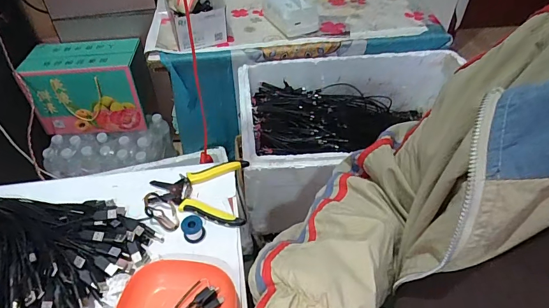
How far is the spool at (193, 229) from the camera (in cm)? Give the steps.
Endpoints: (192, 214), (192, 243)
Real span: about 4.1 cm
Span in the image = 243 - 214 = 29 px
Focal length: about 360 px
Distance from the camera = focal length * real span / span in the image = 360 * 4.1 / 29 = 50.9 cm
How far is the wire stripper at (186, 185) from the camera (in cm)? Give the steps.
Endpoints: (143, 200), (241, 195)
Real span: about 15.4 cm
Span in the image = sqrt((241 - 143)^2 + (200 - 195)^2) = 98 px
Distance from the camera = focal length * real span / span in the image = 360 * 15.4 / 98 = 56.6 cm
